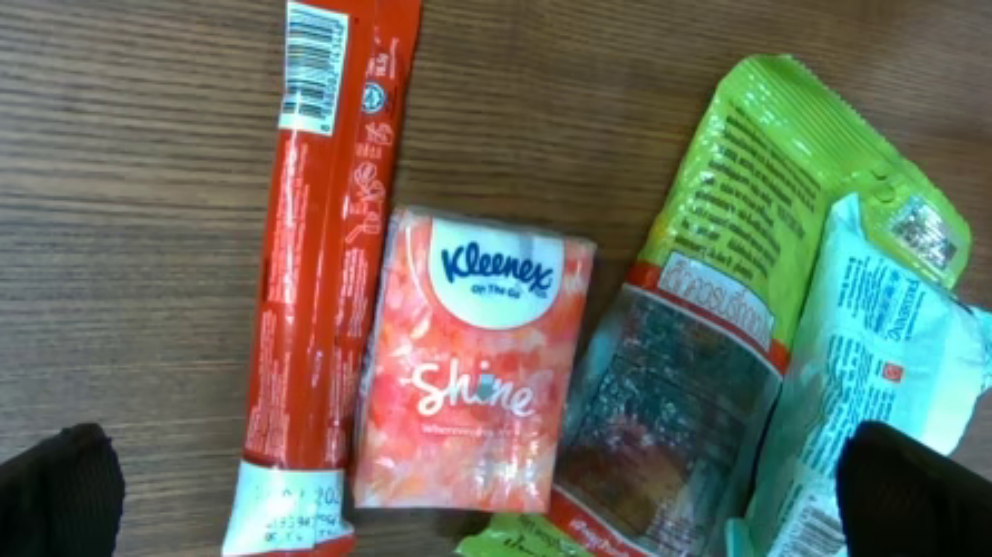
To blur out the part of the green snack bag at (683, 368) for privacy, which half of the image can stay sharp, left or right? left
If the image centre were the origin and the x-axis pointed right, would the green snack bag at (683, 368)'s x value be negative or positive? positive
